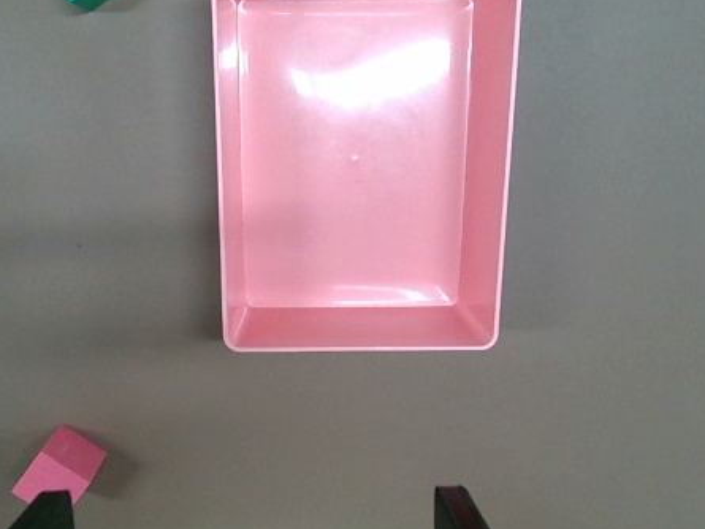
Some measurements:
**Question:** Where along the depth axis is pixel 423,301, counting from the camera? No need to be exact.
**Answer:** 64 cm

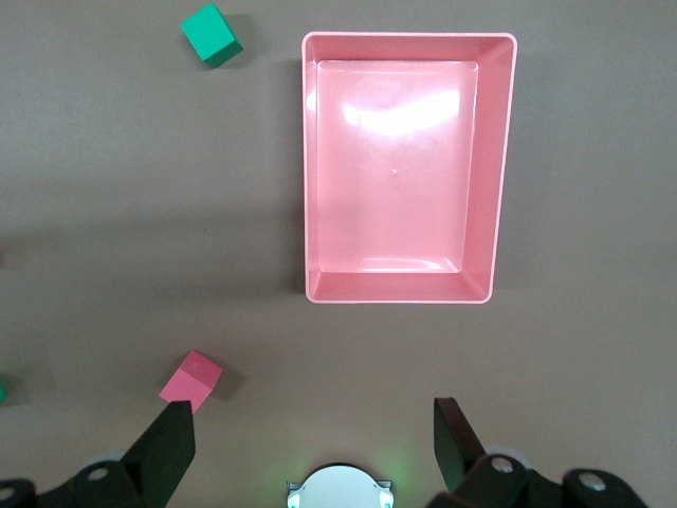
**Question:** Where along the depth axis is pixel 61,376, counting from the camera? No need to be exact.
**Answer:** 67 cm

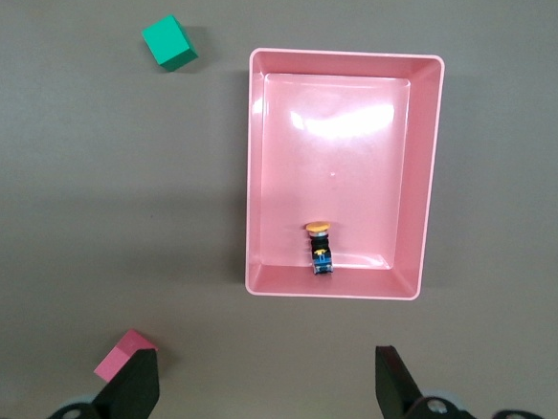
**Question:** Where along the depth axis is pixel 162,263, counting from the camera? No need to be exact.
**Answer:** 61 cm

